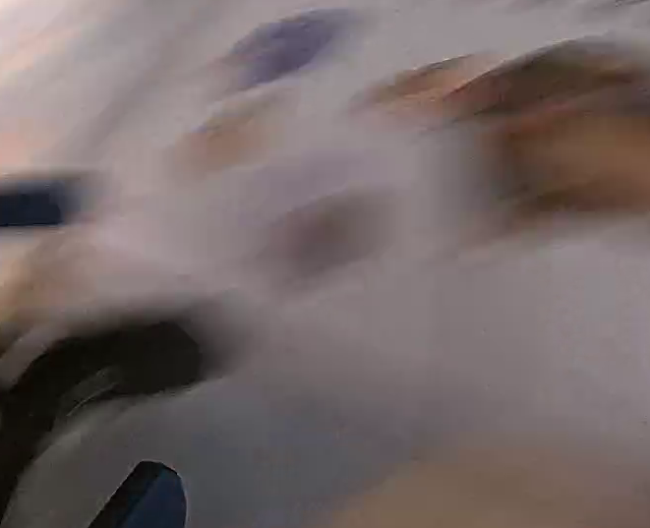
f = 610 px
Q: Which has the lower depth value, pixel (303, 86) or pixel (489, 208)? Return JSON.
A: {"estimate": "pixel (489, 208)"}
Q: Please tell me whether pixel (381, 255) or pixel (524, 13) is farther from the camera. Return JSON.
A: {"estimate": "pixel (524, 13)"}
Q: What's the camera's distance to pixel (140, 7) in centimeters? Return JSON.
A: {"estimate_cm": 27.5}
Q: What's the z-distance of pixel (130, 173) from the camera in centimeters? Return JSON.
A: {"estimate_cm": 20.3}
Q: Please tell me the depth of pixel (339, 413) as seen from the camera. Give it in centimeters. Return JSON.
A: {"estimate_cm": 12.9}
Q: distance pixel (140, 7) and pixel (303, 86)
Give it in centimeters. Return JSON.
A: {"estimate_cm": 14.2}
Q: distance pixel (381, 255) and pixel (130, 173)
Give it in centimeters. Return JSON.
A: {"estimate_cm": 10.4}
